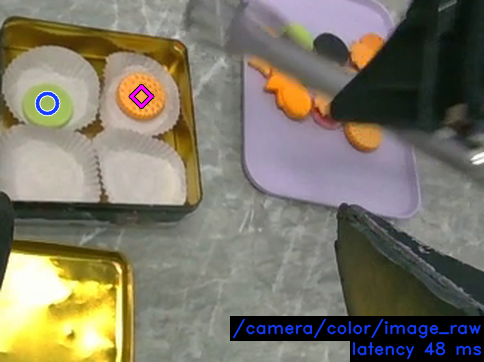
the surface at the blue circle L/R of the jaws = left
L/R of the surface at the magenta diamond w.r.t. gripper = left
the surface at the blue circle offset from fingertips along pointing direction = 26.7 cm
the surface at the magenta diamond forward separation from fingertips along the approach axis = 30.1 cm
